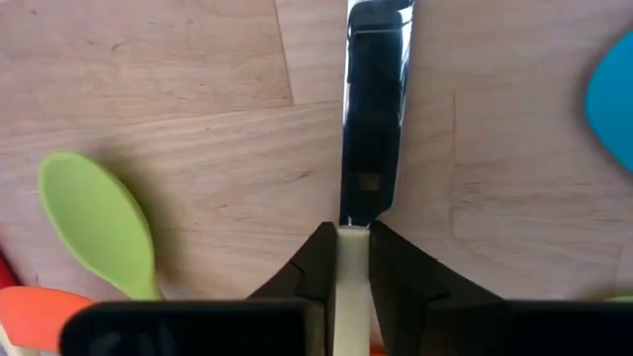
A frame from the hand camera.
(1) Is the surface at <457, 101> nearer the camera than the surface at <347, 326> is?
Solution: Yep
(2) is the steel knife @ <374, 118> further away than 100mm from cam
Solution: Nope
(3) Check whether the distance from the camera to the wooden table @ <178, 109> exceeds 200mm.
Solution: Nope
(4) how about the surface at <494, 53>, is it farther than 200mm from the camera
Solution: Nope
